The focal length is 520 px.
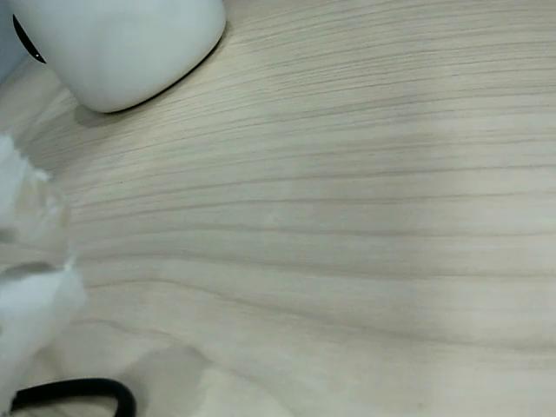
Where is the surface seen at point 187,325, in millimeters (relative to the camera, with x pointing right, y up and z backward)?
(-24, -22, -104)

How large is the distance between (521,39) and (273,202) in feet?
0.234

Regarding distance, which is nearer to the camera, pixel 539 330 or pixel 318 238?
pixel 539 330

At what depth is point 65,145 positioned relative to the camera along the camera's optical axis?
0.192 metres

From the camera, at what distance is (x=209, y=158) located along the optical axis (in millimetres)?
136

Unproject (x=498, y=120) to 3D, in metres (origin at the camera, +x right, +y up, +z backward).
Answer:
(0.040, 0.021, -0.097)

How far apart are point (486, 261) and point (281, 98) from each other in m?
0.077

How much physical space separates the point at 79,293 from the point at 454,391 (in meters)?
0.102

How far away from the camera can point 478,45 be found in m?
0.111

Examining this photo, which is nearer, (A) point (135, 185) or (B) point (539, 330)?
(B) point (539, 330)

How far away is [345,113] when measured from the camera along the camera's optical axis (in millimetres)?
120

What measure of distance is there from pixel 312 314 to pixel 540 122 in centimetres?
5.9

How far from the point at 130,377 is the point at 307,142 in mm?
68

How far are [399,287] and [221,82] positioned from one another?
98mm

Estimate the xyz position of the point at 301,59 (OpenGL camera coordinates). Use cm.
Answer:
(0.0, 4.6, -14.3)

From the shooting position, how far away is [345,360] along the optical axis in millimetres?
85

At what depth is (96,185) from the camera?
0.515 feet

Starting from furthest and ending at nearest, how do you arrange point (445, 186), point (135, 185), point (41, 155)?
point (41, 155) > point (135, 185) > point (445, 186)

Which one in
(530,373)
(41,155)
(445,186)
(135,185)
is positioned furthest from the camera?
(41,155)

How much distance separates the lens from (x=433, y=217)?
9.3cm

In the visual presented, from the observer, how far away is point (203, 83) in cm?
16.3

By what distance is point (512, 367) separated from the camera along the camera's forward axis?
70 mm
